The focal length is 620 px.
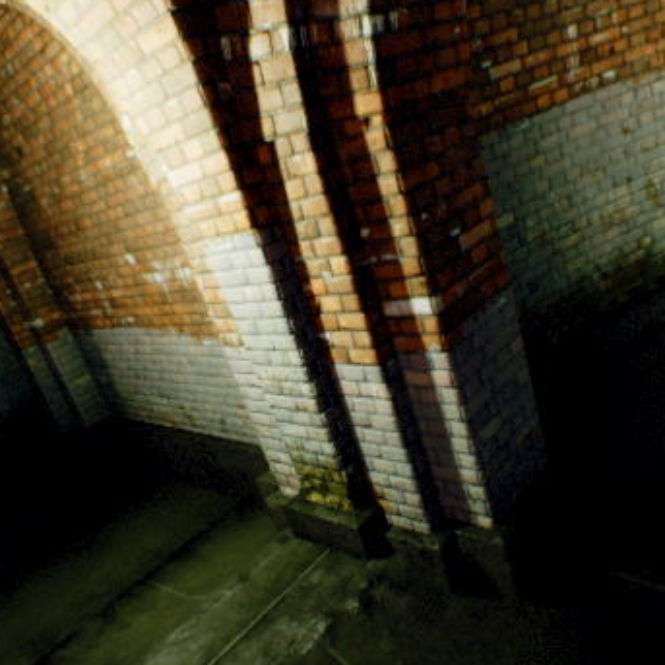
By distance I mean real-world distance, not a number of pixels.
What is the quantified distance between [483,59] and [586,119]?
1.07 metres

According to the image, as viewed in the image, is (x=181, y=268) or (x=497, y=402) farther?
(x=181, y=268)

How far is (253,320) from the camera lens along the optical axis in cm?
329

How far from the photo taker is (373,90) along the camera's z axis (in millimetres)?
2522

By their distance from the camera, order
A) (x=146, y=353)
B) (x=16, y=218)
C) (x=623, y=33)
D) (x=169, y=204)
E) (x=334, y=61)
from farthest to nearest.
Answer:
(x=16, y=218) → (x=146, y=353) → (x=623, y=33) → (x=169, y=204) → (x=334, y=61)

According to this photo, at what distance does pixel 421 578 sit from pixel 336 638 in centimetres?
58

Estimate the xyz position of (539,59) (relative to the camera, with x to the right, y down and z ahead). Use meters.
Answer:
(1.40, -1.83, 4.28)

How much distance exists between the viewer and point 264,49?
2.60 m

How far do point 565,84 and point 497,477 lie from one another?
288 centimetres

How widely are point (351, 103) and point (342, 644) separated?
2.48 m

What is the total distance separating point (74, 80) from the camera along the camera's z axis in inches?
177

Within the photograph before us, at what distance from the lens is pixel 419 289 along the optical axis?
282 centimetres

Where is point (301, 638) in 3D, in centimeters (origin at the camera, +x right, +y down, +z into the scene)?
(-15, 152, 299)

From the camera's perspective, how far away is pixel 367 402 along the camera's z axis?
315 centimetres

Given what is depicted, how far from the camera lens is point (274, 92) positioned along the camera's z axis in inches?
105

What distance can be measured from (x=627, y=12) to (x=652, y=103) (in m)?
0.68

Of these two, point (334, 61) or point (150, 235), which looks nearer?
point (334, 61)

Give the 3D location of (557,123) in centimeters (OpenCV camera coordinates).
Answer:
(159, -146, 446)

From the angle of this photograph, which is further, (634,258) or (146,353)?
(146,353)

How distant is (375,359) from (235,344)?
3.60 feet

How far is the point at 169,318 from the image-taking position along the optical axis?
5.07m

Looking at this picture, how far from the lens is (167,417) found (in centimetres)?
594

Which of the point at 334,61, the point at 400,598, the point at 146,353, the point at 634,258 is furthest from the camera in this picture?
the point at 146,353
